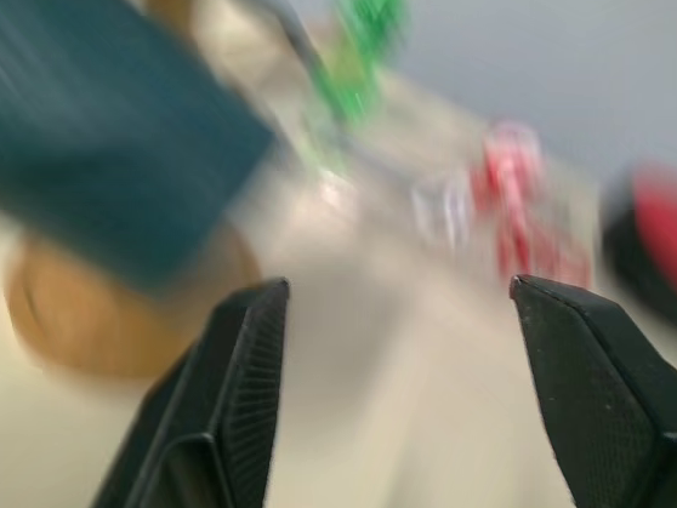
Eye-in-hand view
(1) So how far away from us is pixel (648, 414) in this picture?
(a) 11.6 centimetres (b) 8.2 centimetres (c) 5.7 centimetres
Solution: c
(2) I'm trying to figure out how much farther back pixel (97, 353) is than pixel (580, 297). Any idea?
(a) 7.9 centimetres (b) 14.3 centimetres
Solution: b
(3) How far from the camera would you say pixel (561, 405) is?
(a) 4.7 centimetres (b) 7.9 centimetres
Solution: b
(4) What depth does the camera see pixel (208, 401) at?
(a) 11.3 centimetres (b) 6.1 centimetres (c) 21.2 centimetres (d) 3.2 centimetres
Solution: b
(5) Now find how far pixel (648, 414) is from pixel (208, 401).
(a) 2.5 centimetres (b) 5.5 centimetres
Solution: b
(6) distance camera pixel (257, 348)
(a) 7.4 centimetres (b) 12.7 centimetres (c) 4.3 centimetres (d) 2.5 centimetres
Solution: a
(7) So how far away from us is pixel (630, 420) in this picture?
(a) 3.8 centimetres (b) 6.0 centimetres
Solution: b
